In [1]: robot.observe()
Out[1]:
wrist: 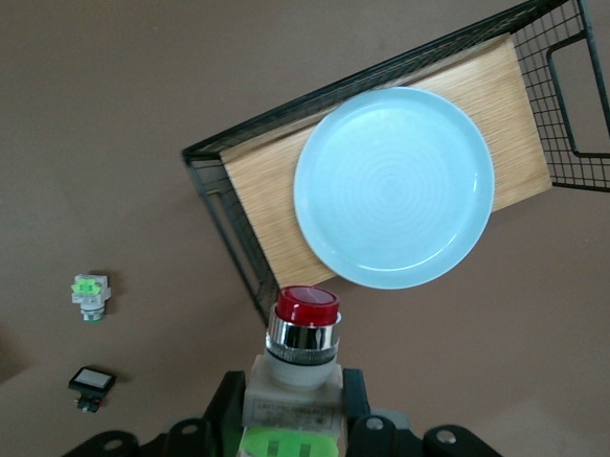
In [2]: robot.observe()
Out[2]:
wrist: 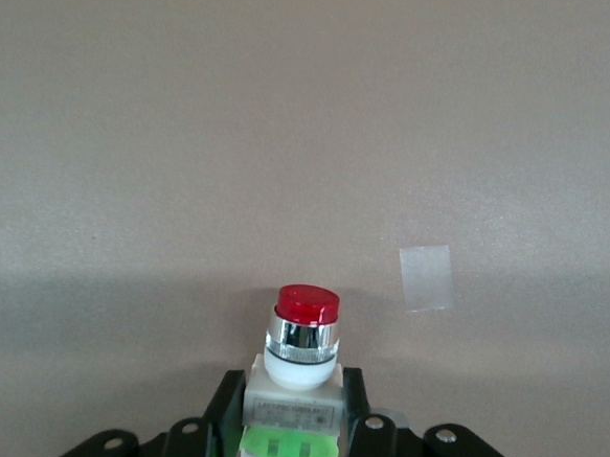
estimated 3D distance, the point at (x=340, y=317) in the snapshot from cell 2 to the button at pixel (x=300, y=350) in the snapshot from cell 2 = 4.4 centimetres.
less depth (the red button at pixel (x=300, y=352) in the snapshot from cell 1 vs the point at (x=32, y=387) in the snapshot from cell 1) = The red button at pixel (x=300, y=352) in the snapshot from cell 1.
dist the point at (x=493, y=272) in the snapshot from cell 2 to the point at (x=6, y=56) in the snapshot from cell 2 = 24.4 centimetres.
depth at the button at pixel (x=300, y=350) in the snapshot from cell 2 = 14.3 centimetres.
